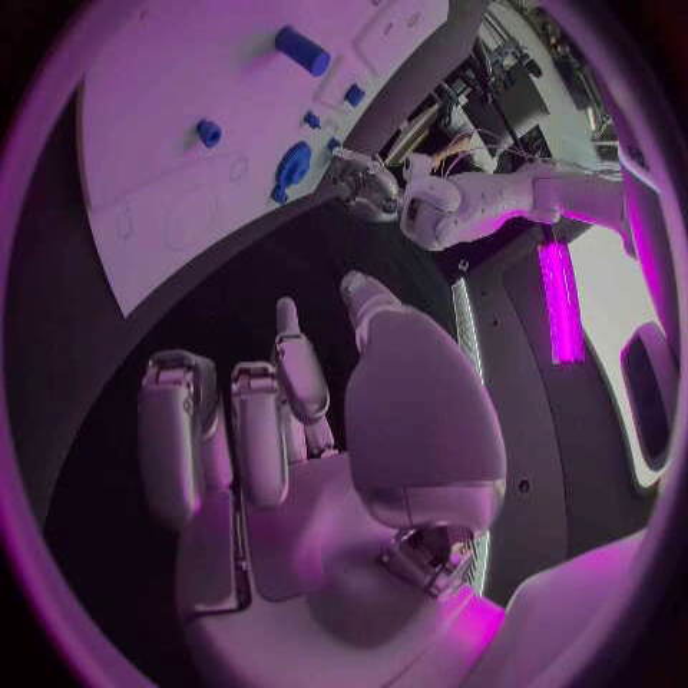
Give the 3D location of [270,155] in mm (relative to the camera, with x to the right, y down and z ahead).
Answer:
(-79, -174, 176)

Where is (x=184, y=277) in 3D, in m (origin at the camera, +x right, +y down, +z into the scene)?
(-0.200, -0.068, 0.198)

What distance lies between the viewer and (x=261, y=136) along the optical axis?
14.1 cm

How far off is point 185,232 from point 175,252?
0.81 inches

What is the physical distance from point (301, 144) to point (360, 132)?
0.21m

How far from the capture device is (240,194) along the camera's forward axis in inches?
7.25

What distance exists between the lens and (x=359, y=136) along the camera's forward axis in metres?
0.33

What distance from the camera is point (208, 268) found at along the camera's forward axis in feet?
0.81

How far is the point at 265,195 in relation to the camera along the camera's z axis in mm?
236

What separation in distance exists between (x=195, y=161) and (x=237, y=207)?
102 millimetres

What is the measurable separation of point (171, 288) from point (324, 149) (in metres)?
0.29

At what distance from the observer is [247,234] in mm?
288

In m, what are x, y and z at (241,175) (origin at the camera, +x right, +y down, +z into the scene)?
(-0.104, -0.144, 0.162)

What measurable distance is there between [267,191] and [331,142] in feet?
0.44

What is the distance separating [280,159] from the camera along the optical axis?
7.80 inches

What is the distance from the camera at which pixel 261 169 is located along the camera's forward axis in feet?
0.60

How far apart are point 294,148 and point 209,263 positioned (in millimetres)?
175

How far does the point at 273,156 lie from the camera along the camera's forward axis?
0.18 metres
